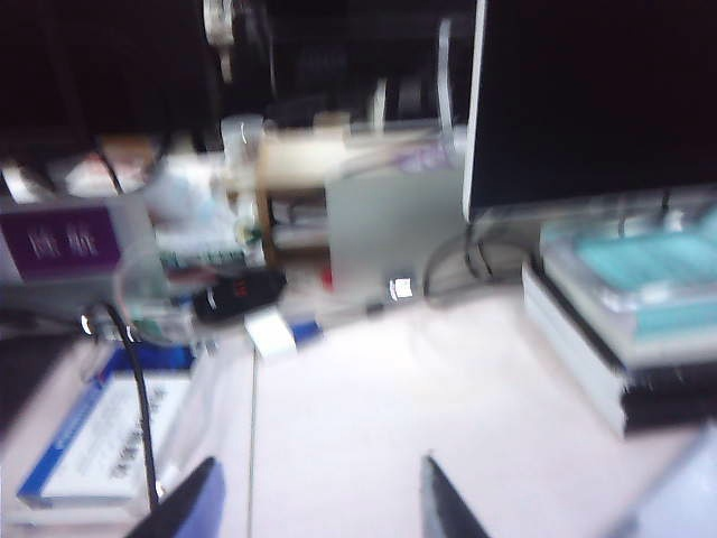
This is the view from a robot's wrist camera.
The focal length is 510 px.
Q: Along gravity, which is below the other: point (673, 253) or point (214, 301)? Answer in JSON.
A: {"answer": "point (214, 301)"}
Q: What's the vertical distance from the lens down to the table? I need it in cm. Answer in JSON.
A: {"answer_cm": 35.4}
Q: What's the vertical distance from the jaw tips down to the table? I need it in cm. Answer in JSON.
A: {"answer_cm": 27.3}
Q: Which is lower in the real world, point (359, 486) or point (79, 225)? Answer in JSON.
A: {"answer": "point (359, 486)"}
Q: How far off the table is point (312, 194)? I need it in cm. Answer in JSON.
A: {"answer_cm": 11.5}
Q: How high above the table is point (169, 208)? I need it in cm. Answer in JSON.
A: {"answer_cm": 9.9}
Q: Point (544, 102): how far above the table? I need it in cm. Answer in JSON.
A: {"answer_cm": 26.4}
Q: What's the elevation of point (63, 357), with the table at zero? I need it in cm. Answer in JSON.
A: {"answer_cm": 0.0}
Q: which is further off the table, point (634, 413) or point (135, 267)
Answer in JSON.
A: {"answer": "point (135, 267)"}
